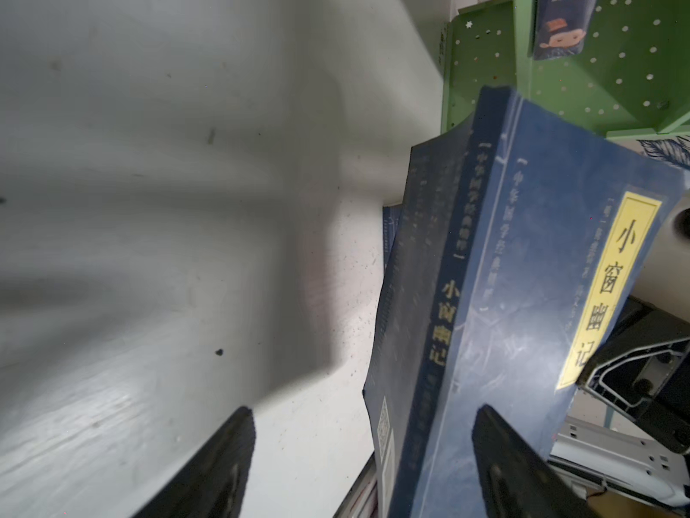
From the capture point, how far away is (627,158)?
0.346ft

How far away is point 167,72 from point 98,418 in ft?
0.404

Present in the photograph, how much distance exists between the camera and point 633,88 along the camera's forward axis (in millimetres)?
343

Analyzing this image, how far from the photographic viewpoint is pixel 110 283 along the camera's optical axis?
0.109 meters

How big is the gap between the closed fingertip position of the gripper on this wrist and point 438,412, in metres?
0.031

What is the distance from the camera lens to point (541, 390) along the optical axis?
0.434 ft

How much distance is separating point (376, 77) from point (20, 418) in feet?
0.956

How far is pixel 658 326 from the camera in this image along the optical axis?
0.162 meters

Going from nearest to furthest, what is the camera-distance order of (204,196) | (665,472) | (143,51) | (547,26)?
(143,51) → (204,196) → (547,26) → (665,472)

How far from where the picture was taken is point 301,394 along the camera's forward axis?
20.4 cm

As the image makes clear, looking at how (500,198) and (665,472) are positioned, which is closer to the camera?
(500,198)

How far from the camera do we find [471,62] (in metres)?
0.434

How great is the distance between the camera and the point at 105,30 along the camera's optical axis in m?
0.101

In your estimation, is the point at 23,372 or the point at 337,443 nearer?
the point at 23,372

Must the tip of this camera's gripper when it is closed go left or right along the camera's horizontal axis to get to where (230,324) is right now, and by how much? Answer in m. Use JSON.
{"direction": "left", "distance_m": 0.063}

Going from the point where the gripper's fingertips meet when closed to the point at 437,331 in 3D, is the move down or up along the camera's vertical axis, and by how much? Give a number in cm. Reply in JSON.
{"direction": "up", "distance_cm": 2.5}

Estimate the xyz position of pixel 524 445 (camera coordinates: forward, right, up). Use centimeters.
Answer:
(7.2, 4.6, -4.4)

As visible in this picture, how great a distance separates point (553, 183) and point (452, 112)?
42.4 centimetres

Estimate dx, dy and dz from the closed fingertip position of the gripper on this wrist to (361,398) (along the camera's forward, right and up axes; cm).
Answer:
(19.1, 1.1, -7.7)

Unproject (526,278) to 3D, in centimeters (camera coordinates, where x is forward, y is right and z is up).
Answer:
(10.5, 6.8, -0.7)

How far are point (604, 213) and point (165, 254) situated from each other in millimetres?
179

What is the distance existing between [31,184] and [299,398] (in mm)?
167

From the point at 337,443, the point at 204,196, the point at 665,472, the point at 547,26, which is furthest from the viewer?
the point at 665,472

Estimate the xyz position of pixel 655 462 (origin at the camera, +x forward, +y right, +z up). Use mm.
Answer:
(374, 422, -259)

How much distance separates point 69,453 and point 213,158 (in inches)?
4.47

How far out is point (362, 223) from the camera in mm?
258

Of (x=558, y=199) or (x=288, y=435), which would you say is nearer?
(x=558, y=199)
